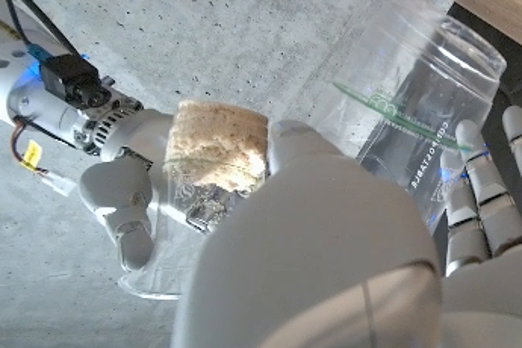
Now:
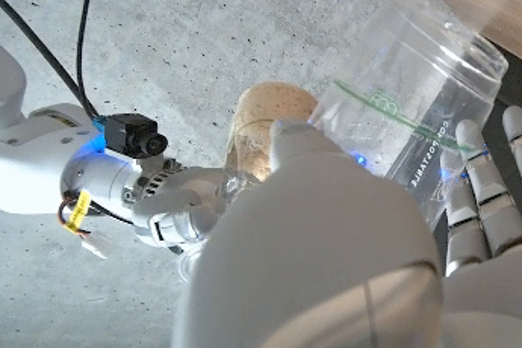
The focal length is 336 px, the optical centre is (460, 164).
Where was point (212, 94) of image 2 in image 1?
[173, 60]
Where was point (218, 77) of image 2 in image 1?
[179, 42]
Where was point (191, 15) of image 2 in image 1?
out of view
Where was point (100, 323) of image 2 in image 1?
[65, 299]
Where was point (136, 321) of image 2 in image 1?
[105, 296]
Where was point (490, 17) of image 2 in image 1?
out of view
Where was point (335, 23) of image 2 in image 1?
out of view
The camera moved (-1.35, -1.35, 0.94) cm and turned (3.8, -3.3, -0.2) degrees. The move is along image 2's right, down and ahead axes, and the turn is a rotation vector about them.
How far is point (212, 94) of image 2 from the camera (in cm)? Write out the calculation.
In image 1: (173, 60)
Lens distortion: small, but non-square pixels can throw off triangulation
Depth ≈ 79.1 cm
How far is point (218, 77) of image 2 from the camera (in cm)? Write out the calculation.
In image 1: (179, 42)
Lens distortion: small, but non-square pixels can throw off triangulation
Depth ≈ 78.0 cm
